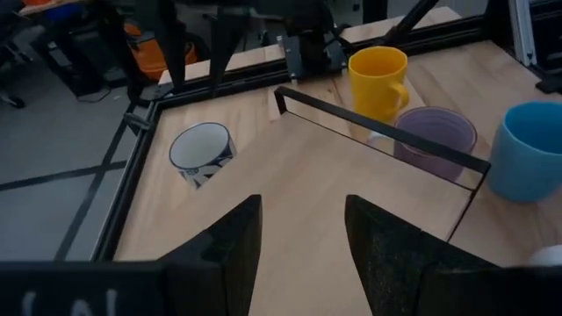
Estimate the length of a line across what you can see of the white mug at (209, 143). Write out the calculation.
Actual size ≈ 8.2 cm
Endpoints: (178, 170), (226, 129)
Size in the image = sqrt((226 - 178)^2 + (170 - 129)^2) = 63 px
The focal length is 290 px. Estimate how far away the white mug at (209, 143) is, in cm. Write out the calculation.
Depth = focal length * actual size / size in the image = 290 * 8.2 / 63 = 37.7 cm
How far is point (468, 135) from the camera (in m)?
0.318
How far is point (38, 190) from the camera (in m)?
1.908
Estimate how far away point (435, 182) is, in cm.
22.7
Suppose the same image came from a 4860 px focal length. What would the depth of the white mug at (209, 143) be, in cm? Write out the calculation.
Depth = focal length * actual size / size in the image = 4860 * 8.2 / 63 = 632.6 cm
